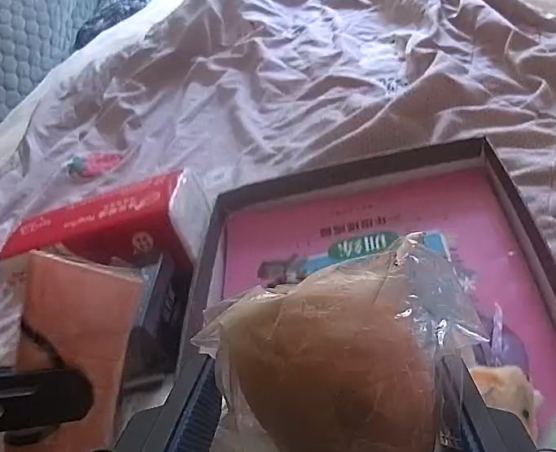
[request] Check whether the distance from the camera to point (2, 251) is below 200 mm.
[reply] no
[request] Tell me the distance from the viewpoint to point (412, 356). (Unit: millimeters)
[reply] 88
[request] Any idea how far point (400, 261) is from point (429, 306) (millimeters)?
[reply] 11
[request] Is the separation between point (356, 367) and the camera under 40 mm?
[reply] no
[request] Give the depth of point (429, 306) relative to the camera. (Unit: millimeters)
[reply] 96
